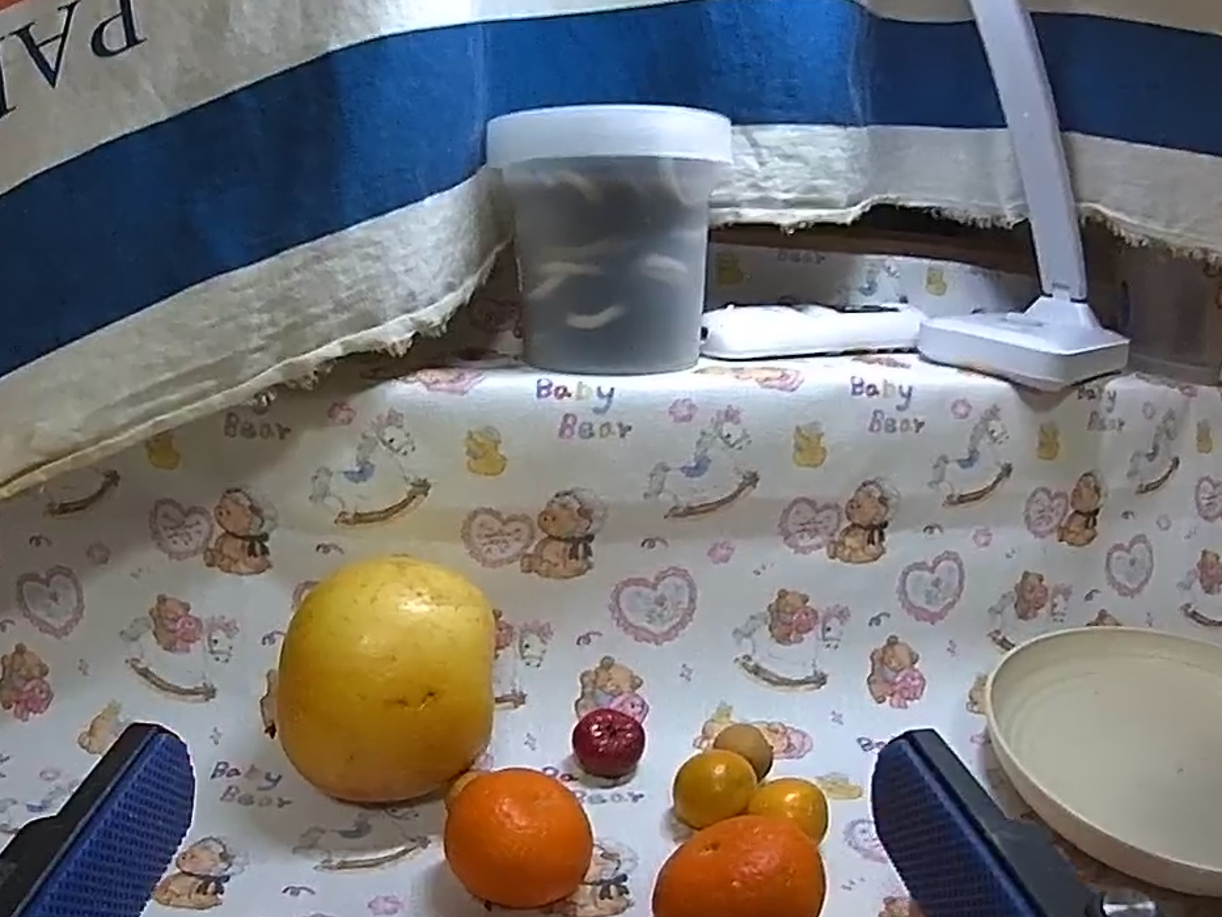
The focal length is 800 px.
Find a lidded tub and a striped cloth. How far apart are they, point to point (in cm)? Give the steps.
Lidded tub: pixel (607, 239), depth ≈ 30.2 cm
Striped cloth: pixel (269, 83), depth ≈ 24.5 cm
Difference in the image plane ≈ 13.0 cm
Depth difference = 30.2 − 24.5 = 5.7 cm
Total distance = √(difference in the image plane² + depth difference²) = √(13.0² + 5.7²) = 14.2 cm
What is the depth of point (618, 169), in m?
0.287
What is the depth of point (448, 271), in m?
0.304
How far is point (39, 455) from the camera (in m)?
0.249
